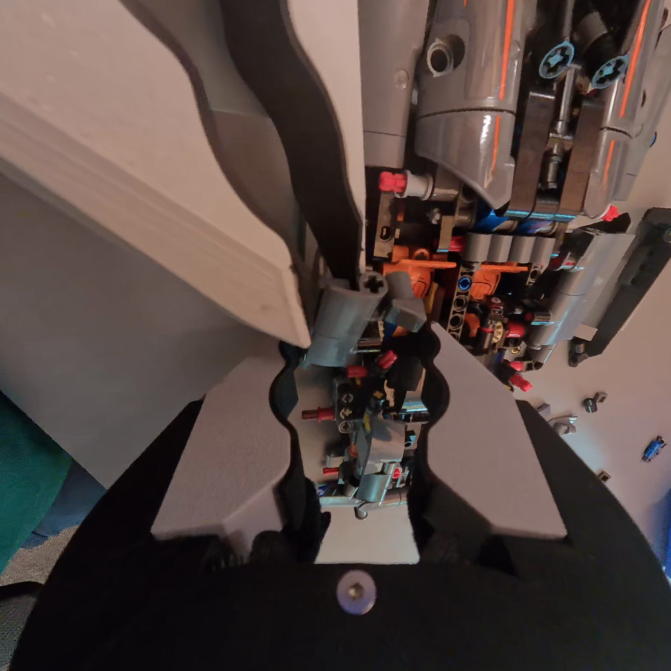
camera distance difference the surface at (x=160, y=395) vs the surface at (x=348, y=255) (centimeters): 8.6
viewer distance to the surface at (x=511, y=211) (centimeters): 9.4
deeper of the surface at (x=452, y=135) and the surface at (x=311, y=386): surface at (x=311, y=386)
